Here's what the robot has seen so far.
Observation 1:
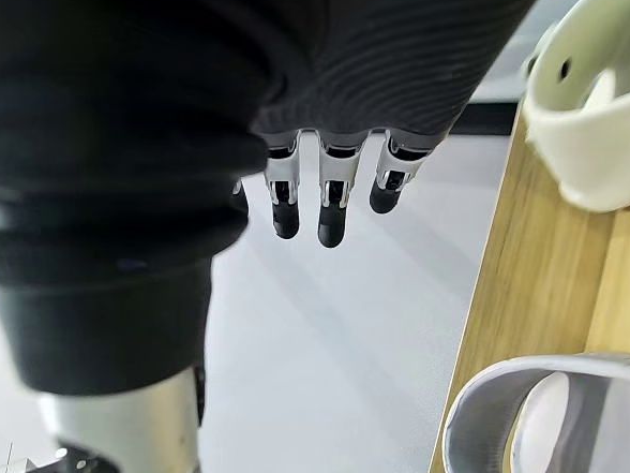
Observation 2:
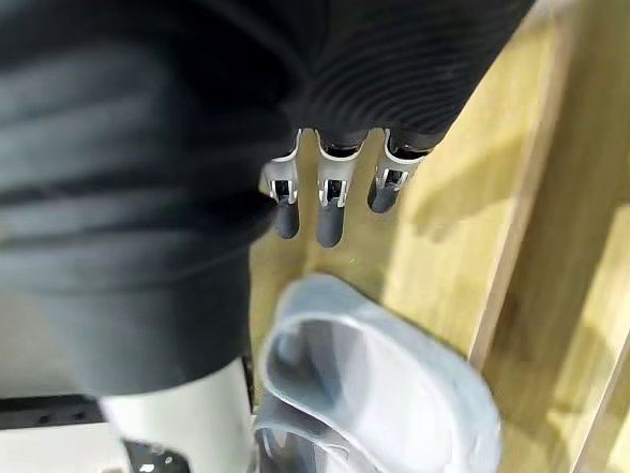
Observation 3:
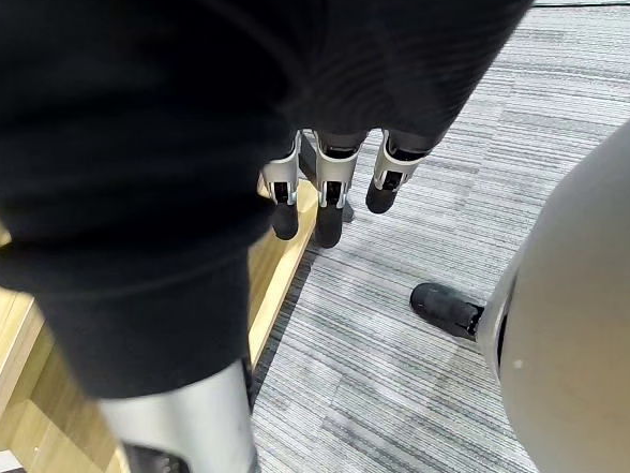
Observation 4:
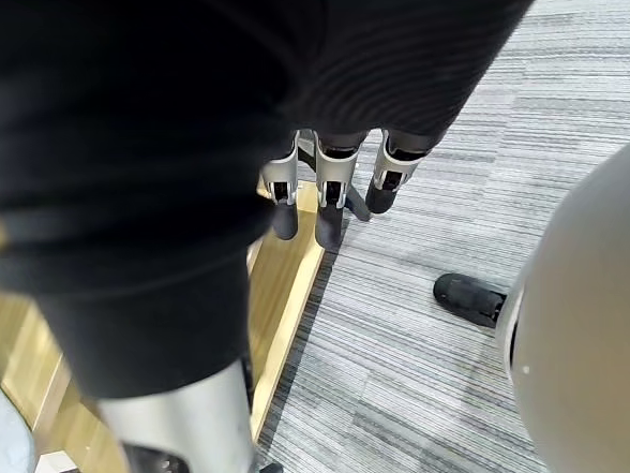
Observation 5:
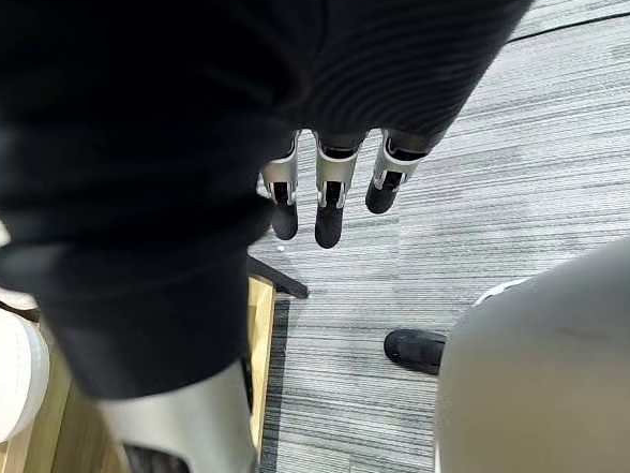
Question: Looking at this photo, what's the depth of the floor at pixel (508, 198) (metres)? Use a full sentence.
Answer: Looking through the camera, the floor at pixel (508, 198) is about 0.557 m away.

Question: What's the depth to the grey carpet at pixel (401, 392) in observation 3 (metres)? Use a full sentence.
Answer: The range from the camera to the grey carpet at pixel (401, 392) in observation 3 is 0.516 m.

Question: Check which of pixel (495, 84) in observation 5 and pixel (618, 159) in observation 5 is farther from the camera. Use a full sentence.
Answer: Between pixel (618, 159) in observation 5 and pixel (495, 84) in observation 5, the one that lies farther from the camera is pixel (495, 84) in observation 5.

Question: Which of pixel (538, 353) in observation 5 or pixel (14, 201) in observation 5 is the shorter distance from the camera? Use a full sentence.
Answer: Measured from the camera, the closer of pixel (538, 353) in observation 5 and pixel (14, 201) in observation 5 is pixel (14, 201) in observation 5.

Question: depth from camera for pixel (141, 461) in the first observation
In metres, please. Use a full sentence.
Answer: The range from the camera to pixel (141, 461) in the first observation is 0.057 m.

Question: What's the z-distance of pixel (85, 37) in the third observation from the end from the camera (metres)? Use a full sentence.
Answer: Relative to the camera, pixel (85, 37) in the third observation from the end sits at a depth of 0.038 m.

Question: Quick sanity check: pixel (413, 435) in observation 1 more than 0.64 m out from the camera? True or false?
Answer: false

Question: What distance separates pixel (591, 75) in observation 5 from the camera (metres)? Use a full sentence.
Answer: Pixel (591, 75) in observation 5 lies at roughly 0.570 m from the camera.

